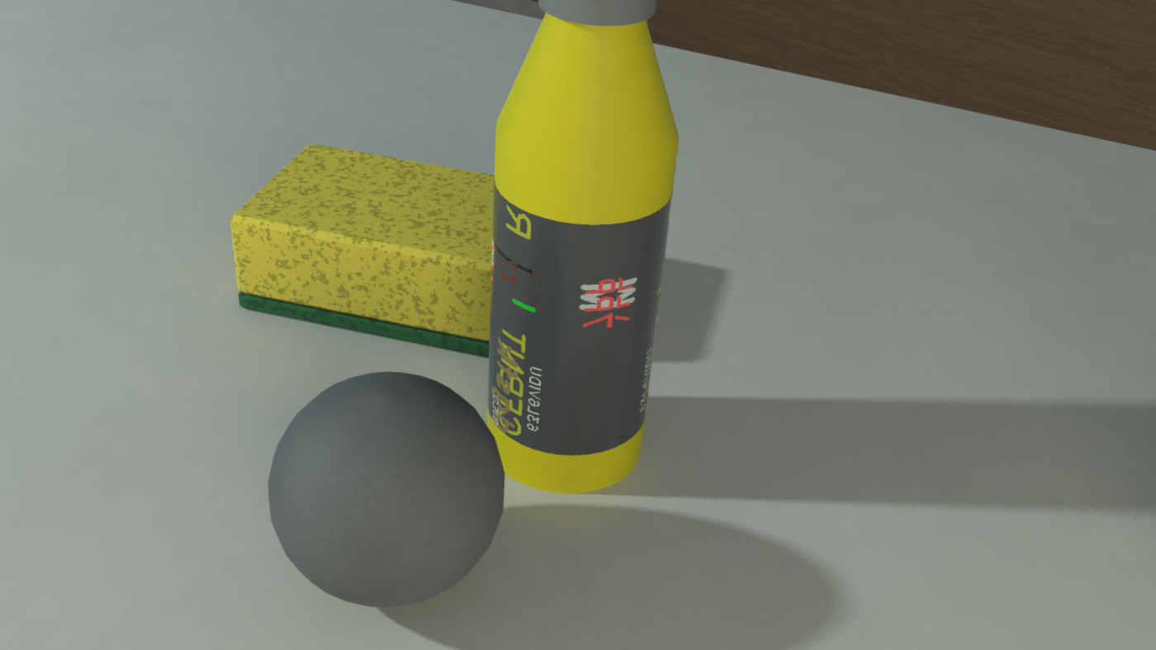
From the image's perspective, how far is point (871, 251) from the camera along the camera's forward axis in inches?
19.73

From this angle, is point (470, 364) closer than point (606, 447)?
No

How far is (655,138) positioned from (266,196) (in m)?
0.18

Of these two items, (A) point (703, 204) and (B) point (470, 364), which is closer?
(B) point (470, 364)

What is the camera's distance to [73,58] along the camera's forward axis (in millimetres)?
617

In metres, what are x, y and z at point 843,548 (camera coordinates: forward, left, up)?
(0.351, -0.078, -0.066)

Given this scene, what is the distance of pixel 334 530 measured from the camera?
28.6cm

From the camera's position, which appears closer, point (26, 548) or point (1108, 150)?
point (26, 548)

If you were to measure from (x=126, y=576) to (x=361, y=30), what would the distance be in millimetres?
425

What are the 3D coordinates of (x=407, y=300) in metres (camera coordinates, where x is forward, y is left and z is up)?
(0.414, 0.059, 0.008)

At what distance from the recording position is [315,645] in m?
0.31

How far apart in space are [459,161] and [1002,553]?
11.80 inches

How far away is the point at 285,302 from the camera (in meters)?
0.43

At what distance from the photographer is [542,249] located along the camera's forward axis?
0.32 m

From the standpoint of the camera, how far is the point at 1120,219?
0.54m

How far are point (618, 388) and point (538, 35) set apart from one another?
0.337 ft

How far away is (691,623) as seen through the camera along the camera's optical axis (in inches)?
12.71

